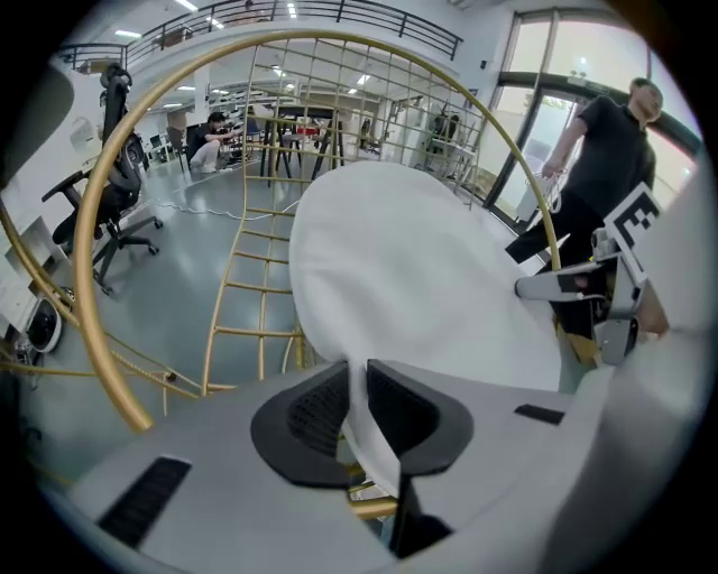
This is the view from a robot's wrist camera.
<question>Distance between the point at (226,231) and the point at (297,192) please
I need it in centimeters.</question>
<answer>About 76.2 cm.</answer>
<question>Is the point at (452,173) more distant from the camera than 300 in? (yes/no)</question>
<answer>no</answer>
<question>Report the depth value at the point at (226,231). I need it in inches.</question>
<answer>Around 32.9 in.</answer>
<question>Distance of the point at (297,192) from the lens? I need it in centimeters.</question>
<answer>Around 135.6 cm.</answer>
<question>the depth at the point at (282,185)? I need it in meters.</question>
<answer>It's 1.410 m away.</answer>
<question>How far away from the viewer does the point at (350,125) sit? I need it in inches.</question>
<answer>Its depth is about 47.4 in.</answer>
